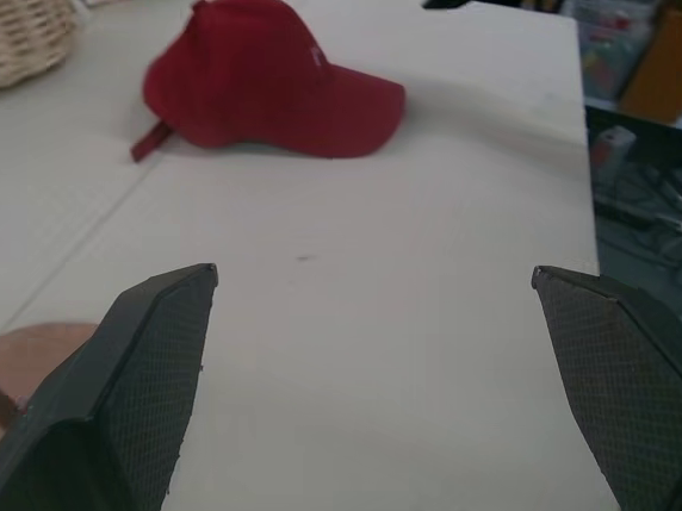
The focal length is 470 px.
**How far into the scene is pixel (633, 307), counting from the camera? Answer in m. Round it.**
0.07

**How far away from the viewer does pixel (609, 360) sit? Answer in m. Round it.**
0.07

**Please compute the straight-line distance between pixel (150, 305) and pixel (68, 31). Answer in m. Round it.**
0.54

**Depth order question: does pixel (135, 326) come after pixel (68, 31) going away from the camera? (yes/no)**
No.

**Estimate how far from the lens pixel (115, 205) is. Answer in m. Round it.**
0.36

